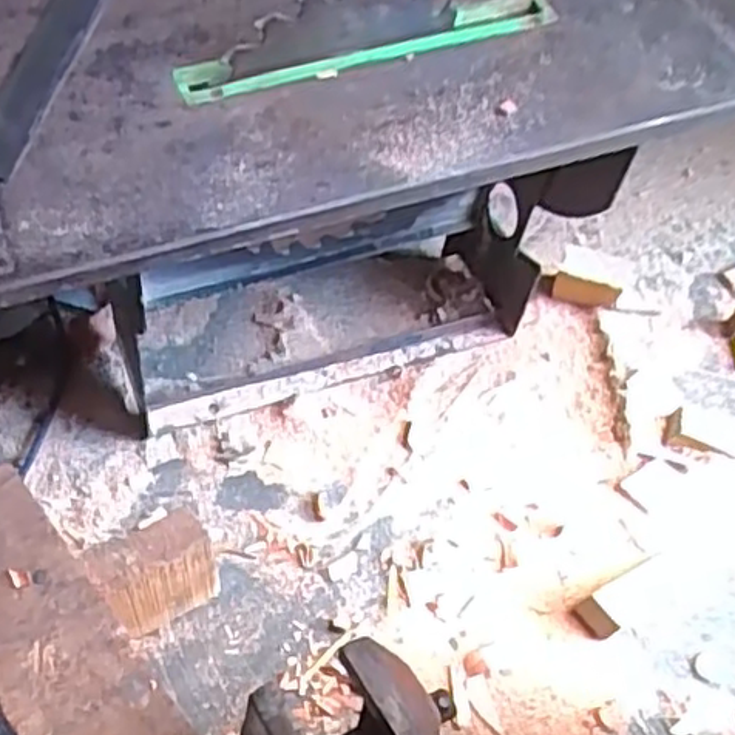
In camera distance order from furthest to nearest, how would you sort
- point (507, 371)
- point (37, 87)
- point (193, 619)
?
point (507, 371) → point (193, 619) → point (37, 87)

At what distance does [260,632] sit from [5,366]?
0.305m

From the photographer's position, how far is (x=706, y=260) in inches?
33.49

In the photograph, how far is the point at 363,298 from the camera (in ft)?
2.575

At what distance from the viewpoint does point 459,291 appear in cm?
78.6

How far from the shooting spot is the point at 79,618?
461 millimetres

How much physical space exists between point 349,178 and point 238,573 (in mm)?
272

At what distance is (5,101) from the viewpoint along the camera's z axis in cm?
50.7

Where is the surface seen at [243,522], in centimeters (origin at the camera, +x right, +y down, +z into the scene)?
(-9.2, 11.4, 63.3)

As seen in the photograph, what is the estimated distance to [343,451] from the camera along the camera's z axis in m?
0.680

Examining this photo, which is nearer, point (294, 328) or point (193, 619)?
point (193, 619)

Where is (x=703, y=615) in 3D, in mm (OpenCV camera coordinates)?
(223, 172, 627)

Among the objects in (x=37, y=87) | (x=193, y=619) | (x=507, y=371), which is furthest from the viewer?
(x=507, y=371)

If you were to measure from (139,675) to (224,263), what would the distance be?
32.7cm

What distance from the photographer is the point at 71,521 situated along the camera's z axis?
2.032 feet

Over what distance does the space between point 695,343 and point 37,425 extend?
53.1 cm

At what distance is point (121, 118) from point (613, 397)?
1.389ft

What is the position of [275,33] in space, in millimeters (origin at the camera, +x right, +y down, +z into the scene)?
(-57, -181, 543)

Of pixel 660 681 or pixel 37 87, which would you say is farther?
pixel 660 681

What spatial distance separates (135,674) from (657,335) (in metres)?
0.521

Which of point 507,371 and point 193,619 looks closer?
point 193,619

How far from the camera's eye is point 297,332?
754 mm

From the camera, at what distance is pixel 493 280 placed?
2.567ft
